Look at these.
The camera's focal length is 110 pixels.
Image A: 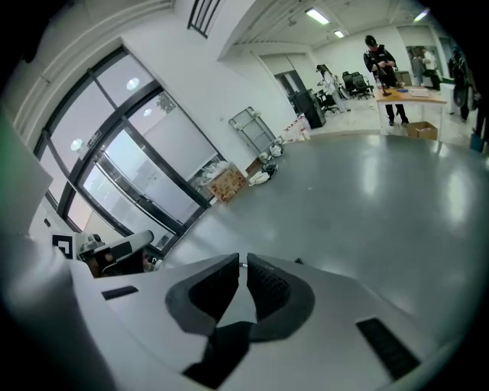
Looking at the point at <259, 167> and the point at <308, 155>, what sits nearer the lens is the point at <308, 155>.
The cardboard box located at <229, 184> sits 6.7 feet from the camera.
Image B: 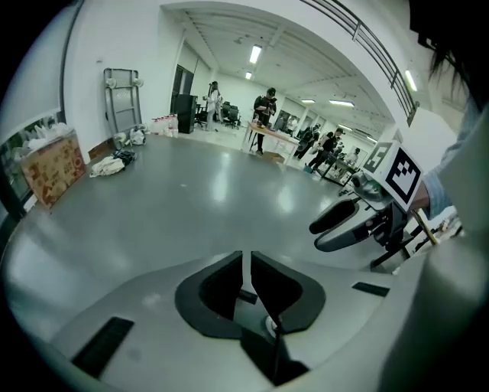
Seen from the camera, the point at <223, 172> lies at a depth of 4.3 feet.
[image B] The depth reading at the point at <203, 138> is 9.5 feet.
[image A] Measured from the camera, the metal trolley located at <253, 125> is 6.8 feet away.
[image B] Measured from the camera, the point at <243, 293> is 1.5 feet away.
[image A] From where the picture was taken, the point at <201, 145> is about 6.8 feet away.
